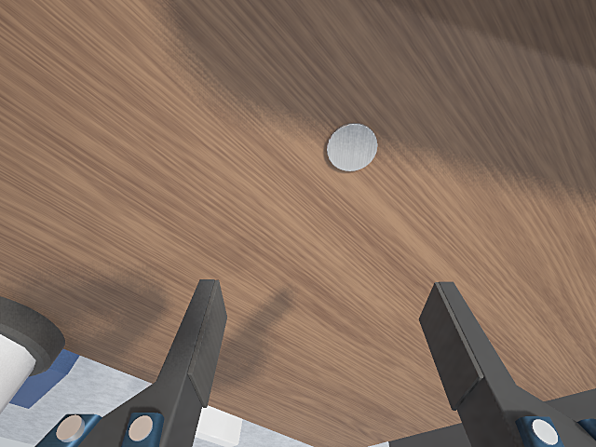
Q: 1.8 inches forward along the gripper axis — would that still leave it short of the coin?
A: yes
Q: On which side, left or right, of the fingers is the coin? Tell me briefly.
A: Going by the photo, right.
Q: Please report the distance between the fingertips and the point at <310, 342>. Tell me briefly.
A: About 6 inches straight-line.
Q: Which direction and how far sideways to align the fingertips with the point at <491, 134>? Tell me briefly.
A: For the point at <491, 134>: 3 inches to the right.
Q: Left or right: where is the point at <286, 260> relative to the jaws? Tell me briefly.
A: Left, I think.
